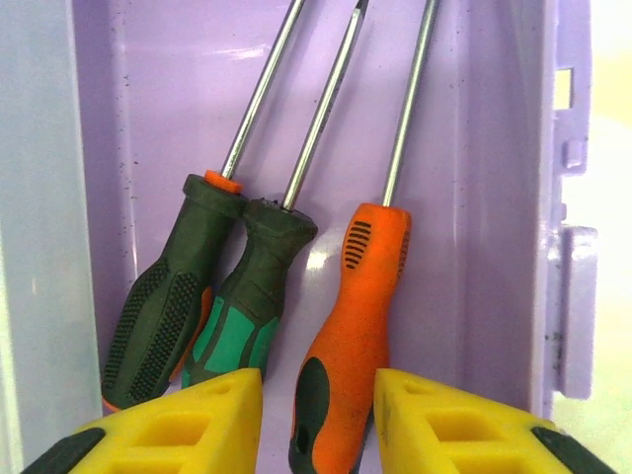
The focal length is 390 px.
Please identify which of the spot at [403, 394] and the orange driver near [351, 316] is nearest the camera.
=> the spot at [403, 394]
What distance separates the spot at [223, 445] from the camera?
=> 6.1 centimetres
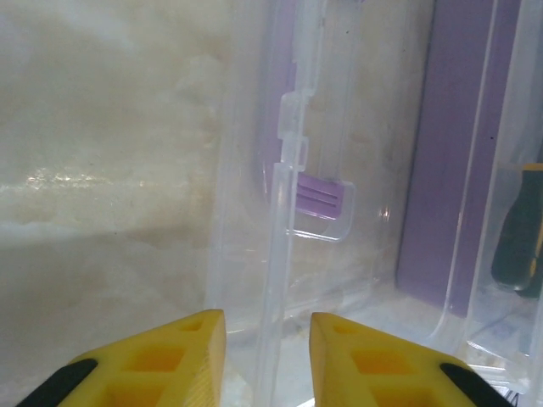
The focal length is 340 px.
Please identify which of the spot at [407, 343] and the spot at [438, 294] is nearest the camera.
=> the spot at [407, 343]
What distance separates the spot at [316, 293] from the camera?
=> 19.0 centimetres
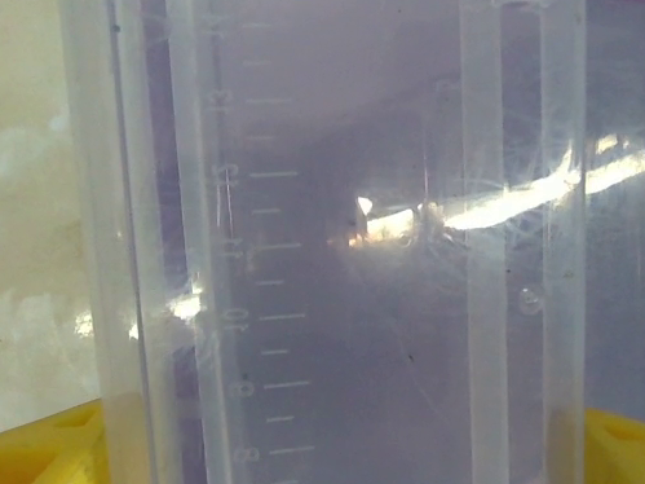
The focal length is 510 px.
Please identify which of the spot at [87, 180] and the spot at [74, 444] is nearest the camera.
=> the spot at [74, 444]
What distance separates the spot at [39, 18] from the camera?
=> 18.8 centimetres
